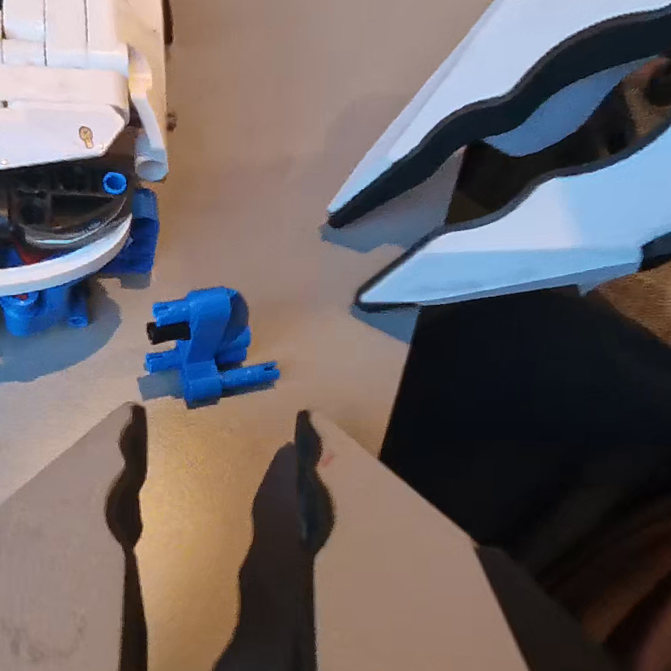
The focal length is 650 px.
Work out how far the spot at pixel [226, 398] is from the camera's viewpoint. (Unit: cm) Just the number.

16.4

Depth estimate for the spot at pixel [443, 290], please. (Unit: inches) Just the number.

6.9

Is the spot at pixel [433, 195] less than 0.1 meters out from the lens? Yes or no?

No.

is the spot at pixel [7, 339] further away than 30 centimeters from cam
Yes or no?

No.

